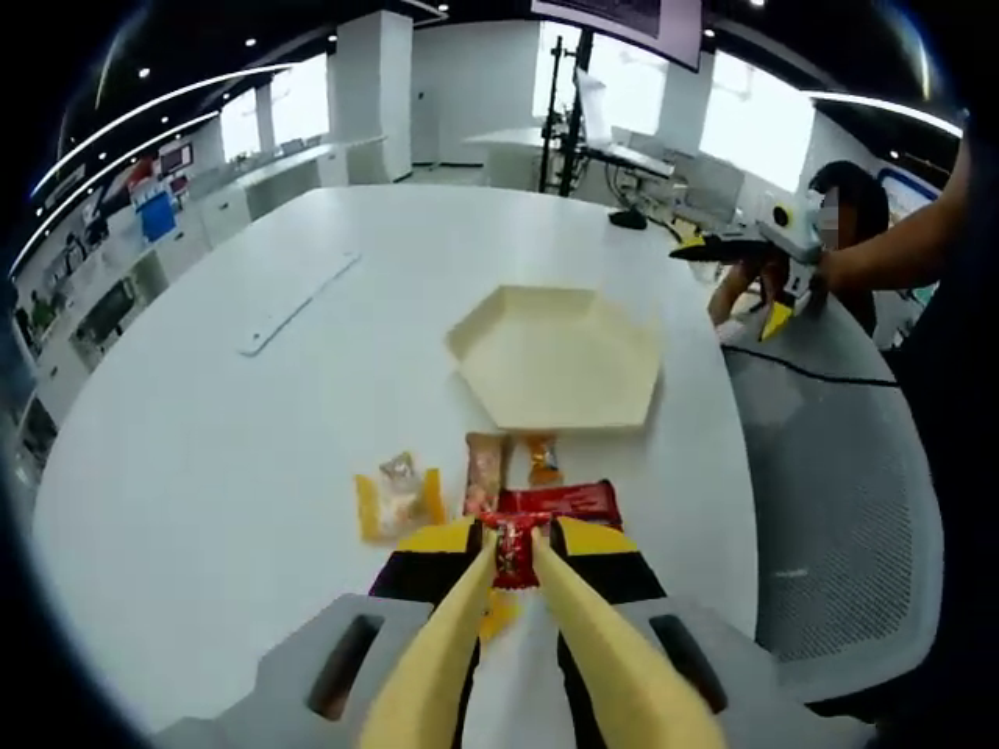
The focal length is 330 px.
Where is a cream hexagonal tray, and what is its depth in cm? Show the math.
Location: (556, 358)
Opposite edges: (456, 358), (661, 358)
Size in pixels = 661 - 456 = 205 px
Physical size ≈ 20.7 cm
Depth = focal length * physical size / size in pixels = 330 * 20.7 / 205 = 33.3 cm
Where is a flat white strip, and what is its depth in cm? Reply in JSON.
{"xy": [297, 305], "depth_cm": 39.4}
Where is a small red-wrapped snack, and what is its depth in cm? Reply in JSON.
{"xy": [515, 553], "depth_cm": 10.5}
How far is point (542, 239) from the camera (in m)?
0.56
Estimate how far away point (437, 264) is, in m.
0.47
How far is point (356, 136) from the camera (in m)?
2.97
